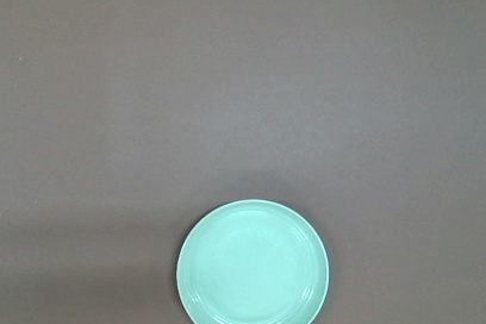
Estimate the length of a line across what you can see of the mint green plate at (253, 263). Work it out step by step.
Real span ≈ 19.8 cm
Edge pixels: (176, 274), (328, 274)
Apparent span = 328 - 176 = 152 px
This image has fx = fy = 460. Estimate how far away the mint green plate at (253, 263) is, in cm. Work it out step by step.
Distance = focal length × real span / apparent span = 460 × 19.8 / 152 = 59.9 cm
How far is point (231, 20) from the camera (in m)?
0.604
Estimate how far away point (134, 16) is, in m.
0.604
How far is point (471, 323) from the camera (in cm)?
62.1
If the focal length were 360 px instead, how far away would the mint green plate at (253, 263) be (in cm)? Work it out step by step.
Distance = focal length × real span / apparent span = 360 × 19.8 / 152 = 46.9 cm
